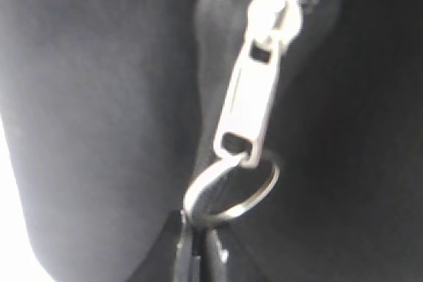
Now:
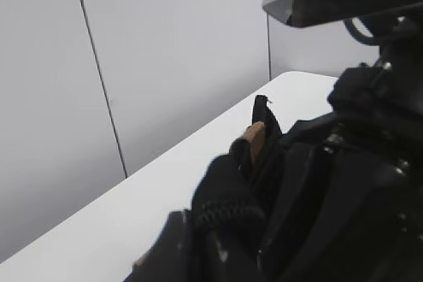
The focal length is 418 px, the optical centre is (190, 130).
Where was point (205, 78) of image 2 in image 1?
out of view
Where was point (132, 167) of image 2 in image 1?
out of view
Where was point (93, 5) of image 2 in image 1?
out of view
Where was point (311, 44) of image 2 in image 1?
out of view
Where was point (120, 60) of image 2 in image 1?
out of view
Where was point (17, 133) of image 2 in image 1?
out of view
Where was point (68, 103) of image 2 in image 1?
out of view
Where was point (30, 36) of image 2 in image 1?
out of view
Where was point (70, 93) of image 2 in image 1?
out of view
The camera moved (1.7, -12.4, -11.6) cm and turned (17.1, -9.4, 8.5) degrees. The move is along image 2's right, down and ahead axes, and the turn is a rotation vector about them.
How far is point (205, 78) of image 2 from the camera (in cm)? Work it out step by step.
Match in image 1: out of view, so can't triangulate
Estimated depth ≈ 81.7 cm
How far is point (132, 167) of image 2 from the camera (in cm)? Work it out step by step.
Match in image 1: out of view, so can't triangulate
Estimated depth ≈ 73.3 cm
